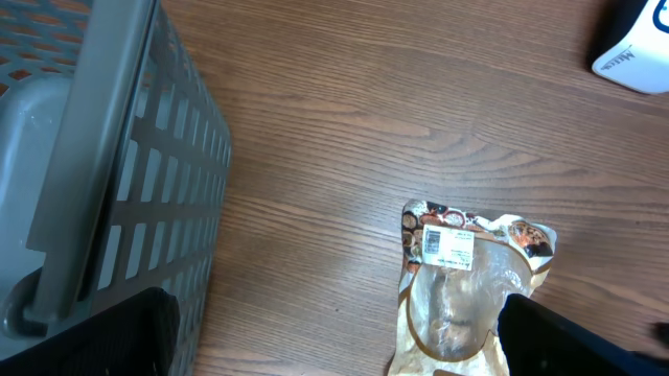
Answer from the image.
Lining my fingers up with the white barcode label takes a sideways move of 11.2 cm to the right.
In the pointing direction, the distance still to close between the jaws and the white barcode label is 20.9 cm.
